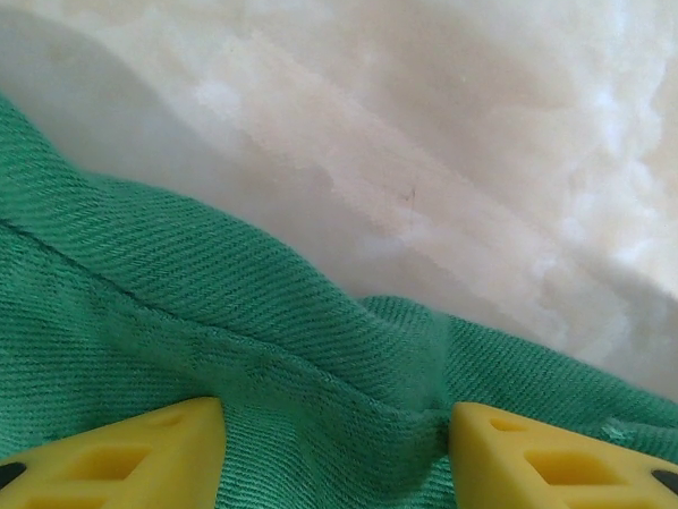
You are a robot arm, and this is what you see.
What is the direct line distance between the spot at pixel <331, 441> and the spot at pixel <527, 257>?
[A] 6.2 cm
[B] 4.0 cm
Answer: A
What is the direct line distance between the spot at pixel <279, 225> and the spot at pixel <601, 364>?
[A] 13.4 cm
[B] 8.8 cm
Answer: B
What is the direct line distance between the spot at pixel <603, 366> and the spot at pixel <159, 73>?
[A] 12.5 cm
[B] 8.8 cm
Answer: A
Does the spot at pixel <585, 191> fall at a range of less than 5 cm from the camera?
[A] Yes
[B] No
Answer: B
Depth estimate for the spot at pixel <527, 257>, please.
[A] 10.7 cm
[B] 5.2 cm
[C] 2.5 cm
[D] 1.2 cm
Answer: A
